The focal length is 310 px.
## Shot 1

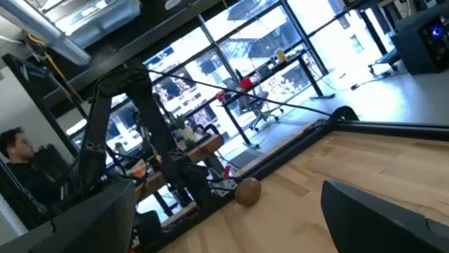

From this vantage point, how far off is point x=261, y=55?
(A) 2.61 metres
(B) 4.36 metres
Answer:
B
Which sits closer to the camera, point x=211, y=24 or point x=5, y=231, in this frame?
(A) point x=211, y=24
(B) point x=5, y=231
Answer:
B
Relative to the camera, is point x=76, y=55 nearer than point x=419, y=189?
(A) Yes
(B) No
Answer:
B
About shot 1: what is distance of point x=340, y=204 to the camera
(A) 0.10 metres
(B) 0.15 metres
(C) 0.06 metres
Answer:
A
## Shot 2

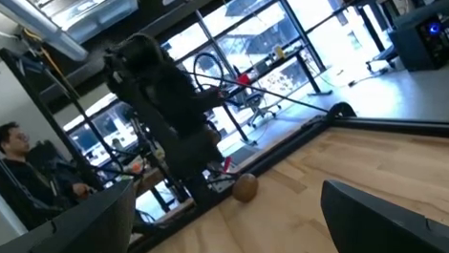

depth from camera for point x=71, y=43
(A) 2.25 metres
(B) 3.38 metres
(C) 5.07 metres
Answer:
B
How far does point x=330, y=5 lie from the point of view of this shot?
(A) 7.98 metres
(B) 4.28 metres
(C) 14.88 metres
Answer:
B
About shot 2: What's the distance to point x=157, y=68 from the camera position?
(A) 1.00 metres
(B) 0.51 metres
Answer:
B
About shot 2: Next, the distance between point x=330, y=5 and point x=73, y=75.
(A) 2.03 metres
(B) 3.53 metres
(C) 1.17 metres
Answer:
B
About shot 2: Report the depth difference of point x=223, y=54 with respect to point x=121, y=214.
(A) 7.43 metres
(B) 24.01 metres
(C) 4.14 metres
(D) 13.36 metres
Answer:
C
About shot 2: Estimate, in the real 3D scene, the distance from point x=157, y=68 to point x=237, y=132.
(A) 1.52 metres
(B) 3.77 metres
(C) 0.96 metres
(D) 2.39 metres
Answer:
B
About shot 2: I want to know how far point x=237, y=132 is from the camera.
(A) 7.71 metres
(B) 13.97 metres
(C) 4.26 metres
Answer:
C
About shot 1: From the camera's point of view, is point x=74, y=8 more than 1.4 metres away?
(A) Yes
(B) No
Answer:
A
